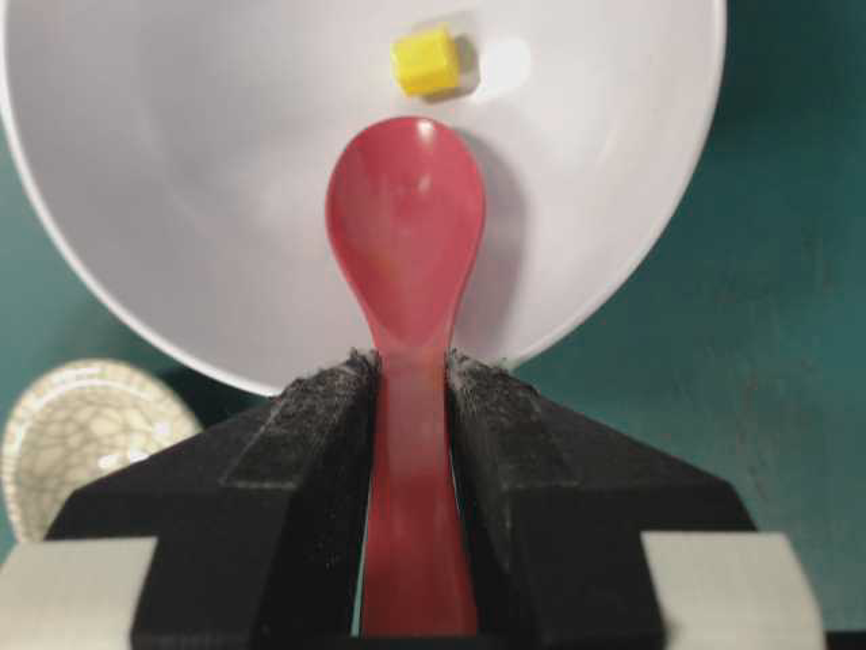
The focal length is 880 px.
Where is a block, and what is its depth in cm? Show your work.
Position in the image: (426, 61)
Edge pixels: (394, 70), (457, 55)
Apparent size = sqrt((457 - 394)^2 + (70 - 55)^2) = 65 px
Physical size: about 1.7 cm
Depth = focal length * physical size / apparent size = 880 * 1.7 / 65 = 23.0 cm
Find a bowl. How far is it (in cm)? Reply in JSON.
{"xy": [177, 163], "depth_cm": 21.8}
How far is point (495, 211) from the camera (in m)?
0.23
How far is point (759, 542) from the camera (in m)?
0.08
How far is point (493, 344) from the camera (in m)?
0.20
